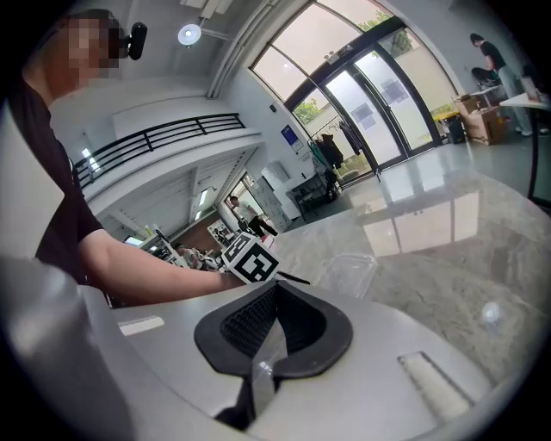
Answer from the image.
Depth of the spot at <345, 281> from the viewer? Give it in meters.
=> ~0.245 m
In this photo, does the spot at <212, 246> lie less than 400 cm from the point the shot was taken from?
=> no
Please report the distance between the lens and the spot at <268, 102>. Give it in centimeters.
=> ~262.7 cm
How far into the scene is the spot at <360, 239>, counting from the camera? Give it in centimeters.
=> ~31.9 cm
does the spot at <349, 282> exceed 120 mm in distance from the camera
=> yes
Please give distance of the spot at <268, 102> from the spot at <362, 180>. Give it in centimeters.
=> ~303.2 cm
